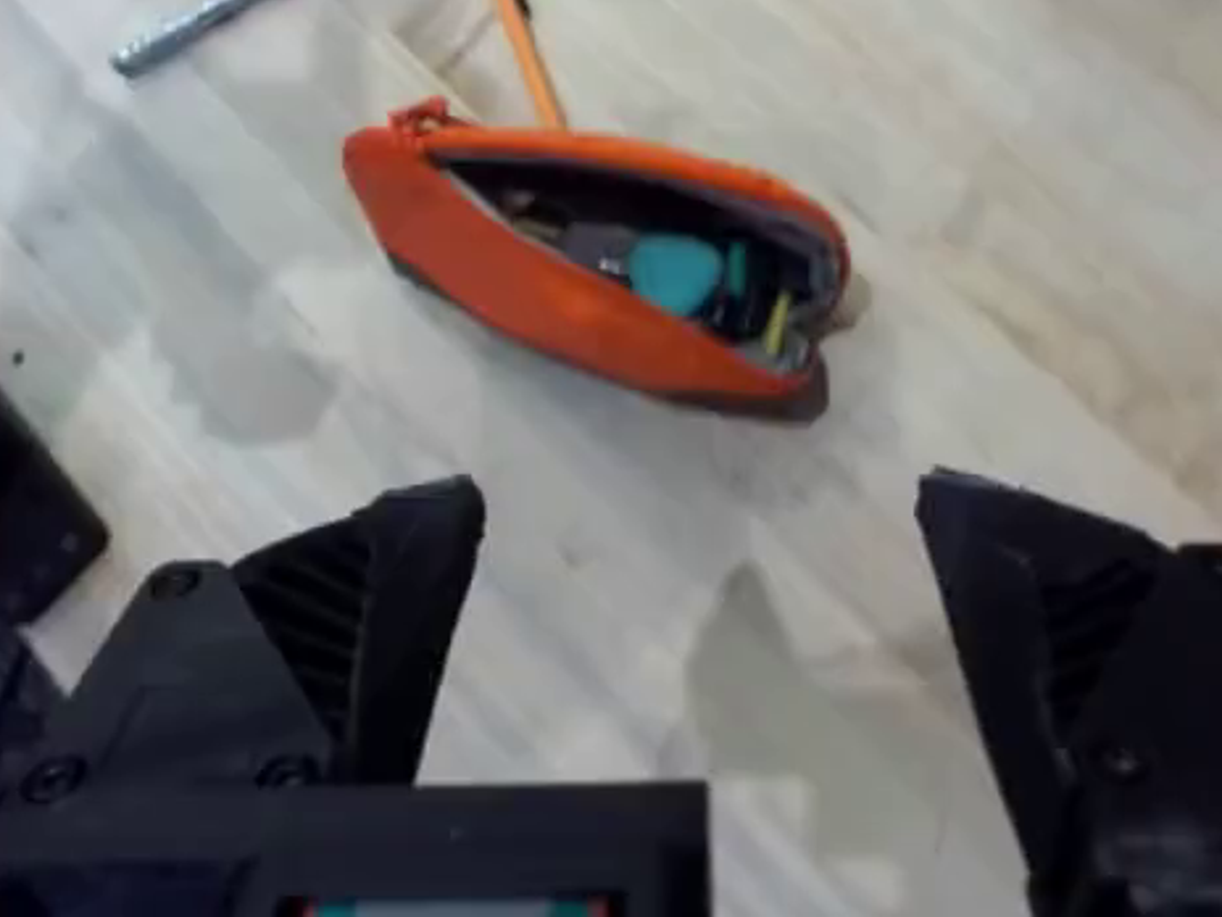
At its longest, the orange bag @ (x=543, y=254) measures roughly 8.8 inches.
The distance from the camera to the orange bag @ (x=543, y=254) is 14.7 inches.
